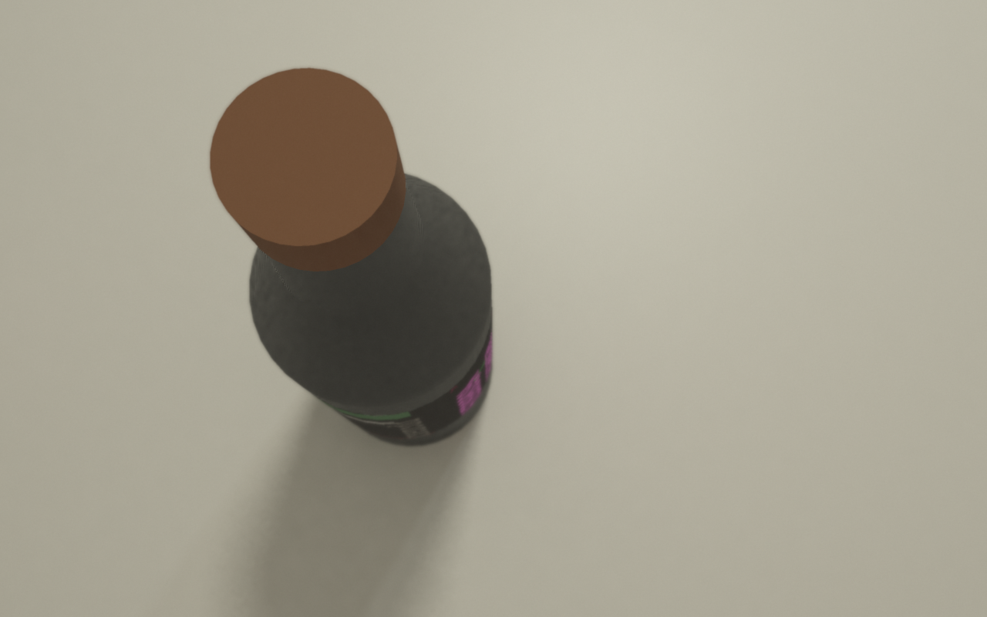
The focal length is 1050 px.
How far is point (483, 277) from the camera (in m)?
0.253
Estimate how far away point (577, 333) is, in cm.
39.7
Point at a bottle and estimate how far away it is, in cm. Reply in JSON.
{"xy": [355, 258], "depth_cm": 17.9}
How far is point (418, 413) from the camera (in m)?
0.285
